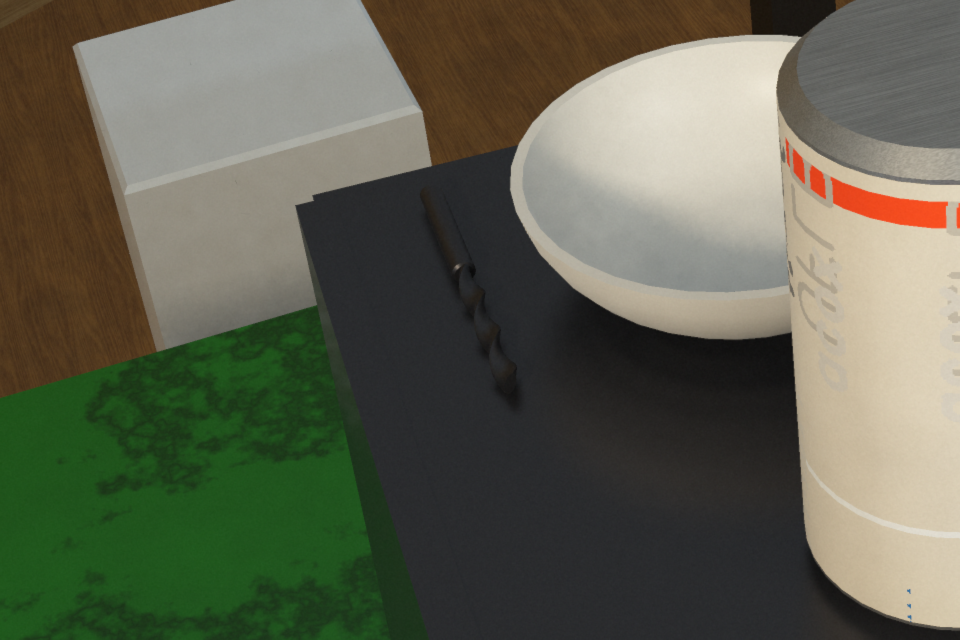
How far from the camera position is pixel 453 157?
2.73 metres

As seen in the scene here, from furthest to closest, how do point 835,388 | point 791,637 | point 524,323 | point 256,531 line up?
point 256,531, point 524,323, point 791,637, point 835,388

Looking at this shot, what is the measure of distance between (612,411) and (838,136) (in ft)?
0.49

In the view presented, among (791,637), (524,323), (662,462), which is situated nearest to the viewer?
(791,637)

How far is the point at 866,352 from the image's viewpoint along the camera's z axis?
0.46 meters

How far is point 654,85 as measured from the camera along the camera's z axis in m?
0.63

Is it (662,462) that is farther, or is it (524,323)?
(524,323)

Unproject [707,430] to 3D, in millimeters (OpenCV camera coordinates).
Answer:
(53, 26, 562)

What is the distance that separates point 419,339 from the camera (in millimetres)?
603

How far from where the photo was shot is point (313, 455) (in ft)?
3.45

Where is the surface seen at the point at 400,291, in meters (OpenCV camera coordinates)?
(-0.020, -0.007, 0.619)

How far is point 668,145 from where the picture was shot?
24.92 inches

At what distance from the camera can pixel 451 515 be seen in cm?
55.1

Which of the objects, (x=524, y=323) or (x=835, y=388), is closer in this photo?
(x=835, y=388)

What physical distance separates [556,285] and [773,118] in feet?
0.24

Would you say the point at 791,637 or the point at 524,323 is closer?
the point at 791,637

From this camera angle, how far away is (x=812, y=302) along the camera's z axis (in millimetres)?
467

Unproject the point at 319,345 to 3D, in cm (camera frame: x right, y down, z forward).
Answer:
(-7.4, 1.2, 111.2)

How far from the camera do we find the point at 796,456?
55.1cm

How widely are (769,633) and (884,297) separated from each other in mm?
94

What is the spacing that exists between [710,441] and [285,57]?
113.0 cm

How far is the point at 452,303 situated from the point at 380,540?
0.07 m
